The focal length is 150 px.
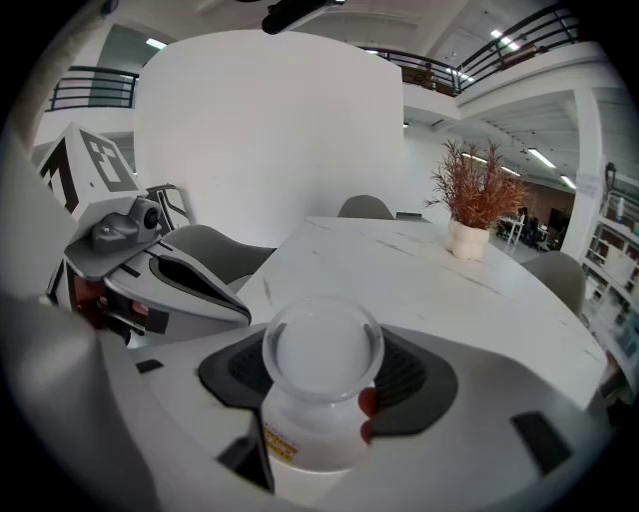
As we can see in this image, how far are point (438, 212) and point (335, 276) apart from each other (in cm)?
484.8

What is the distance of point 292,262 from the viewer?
0.29 meters

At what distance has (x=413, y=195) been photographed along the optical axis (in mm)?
3530

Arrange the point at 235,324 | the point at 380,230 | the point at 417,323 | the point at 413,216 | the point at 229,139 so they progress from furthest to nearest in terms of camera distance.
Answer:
the point at 413,216
the point at 229,139
the point at 380,230
the point at 417,323
the point at 235,324

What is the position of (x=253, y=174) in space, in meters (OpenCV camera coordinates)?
(-0.688, -0.785, 1.324)

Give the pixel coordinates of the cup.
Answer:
(321,385)

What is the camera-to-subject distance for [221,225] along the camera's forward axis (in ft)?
5.35

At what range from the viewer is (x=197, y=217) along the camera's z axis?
5.258ft

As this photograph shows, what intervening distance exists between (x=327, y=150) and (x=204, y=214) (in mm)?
1634

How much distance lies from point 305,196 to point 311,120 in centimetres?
69.3

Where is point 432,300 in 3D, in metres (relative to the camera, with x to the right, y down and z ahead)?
(0.162, 0.069, 0.187)

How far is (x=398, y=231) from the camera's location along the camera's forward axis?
0.45m

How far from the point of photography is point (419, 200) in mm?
3565

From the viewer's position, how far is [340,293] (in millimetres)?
212

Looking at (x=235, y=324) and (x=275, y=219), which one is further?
(x=275, y=219)

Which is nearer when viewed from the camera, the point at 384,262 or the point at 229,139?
the point at 384,262

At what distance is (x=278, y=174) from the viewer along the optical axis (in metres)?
1.31

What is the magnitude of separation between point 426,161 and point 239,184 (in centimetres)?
427.9
